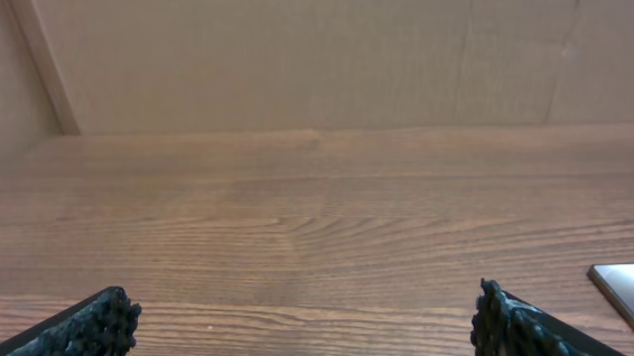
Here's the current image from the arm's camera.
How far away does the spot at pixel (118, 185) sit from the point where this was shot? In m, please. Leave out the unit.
0.501
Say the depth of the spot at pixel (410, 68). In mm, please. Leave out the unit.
568
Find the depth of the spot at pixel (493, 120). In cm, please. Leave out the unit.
60.0
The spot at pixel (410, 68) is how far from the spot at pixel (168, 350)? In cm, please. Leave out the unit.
49.4
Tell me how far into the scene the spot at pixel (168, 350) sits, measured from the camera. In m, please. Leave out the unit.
0.274
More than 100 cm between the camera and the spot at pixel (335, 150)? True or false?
false
